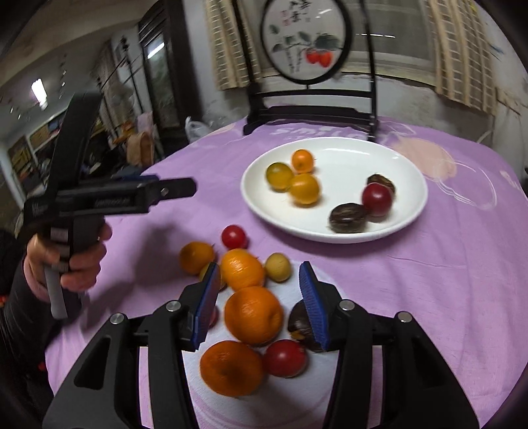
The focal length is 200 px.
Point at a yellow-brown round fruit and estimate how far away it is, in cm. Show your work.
Position in the image: (277, 265)
Edges: (273, 253), (282, 281)
Apparent size = √((282 − 273)² + (281 − 253)²) = 29 px
Physical size ≈ 2.7 cm
Depth = focal length × physical size / apparent size = 200 × 2.7 / 29 = 18.6 cm
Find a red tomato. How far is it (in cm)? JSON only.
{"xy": [376, 198], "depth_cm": 18.8}
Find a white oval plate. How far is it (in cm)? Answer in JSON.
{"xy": [345, 163], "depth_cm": 31.7}
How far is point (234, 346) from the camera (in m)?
0.116
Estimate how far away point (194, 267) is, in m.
0.192
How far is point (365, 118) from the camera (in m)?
0.396
